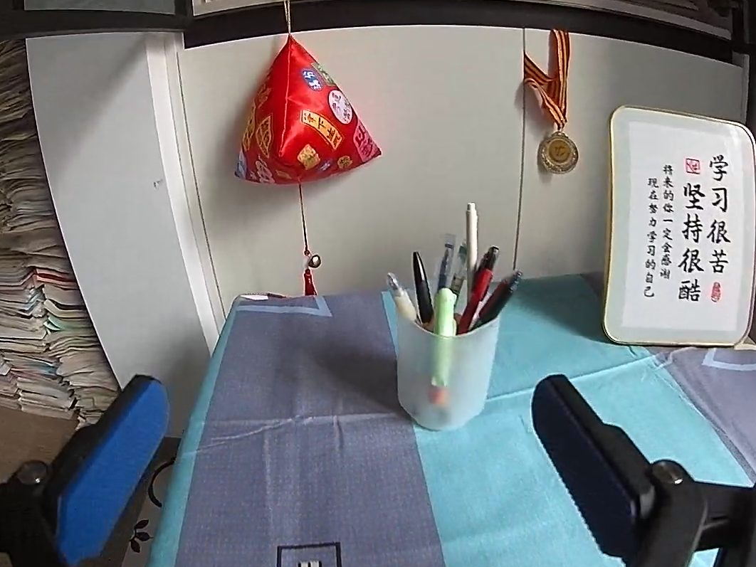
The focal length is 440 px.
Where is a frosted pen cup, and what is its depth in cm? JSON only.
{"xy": [442, 372], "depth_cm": 28.6}
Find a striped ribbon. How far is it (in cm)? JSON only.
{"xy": [549, 86], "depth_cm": 58.9}
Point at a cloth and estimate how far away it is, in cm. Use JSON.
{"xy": [339, 542], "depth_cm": 23.0}
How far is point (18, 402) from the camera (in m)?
0.949
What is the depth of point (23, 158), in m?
0.633
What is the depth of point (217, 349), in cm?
41.9
